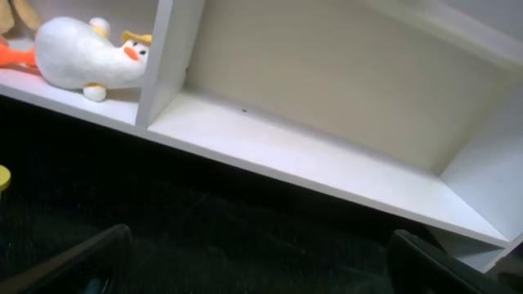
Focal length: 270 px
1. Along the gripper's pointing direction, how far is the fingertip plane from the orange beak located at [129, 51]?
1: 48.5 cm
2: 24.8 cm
2: 24.8 cm
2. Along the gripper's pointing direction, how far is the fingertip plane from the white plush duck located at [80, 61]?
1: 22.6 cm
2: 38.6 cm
1: 22.6 cm
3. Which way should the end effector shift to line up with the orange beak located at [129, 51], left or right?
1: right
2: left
2: left
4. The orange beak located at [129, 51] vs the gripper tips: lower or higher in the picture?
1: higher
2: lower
1: higher
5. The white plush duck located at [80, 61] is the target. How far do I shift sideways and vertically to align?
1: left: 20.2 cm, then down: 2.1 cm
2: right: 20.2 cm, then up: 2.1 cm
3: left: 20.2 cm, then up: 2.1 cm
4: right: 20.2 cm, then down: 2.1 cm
3: left: 20.2 cm, then up: 2.1 cm
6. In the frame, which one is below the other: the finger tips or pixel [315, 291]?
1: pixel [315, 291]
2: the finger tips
1: pixel [315, 291]
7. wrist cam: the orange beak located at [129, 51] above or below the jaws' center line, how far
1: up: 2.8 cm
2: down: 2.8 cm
1: up: 2.8 cm
